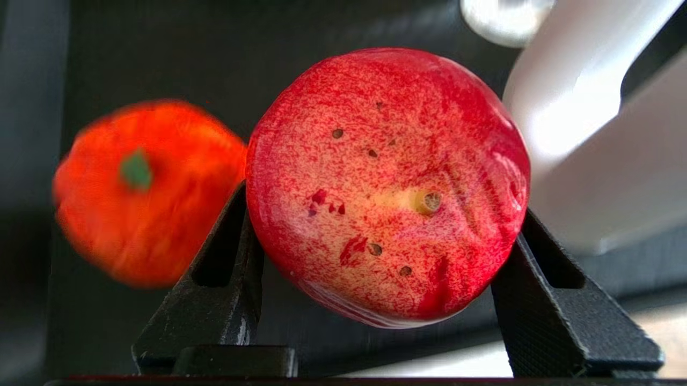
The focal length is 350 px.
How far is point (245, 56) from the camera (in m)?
0.210
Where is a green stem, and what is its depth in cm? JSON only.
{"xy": [145, 187], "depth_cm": 14.0}
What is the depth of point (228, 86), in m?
0.204
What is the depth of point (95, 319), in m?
0.179
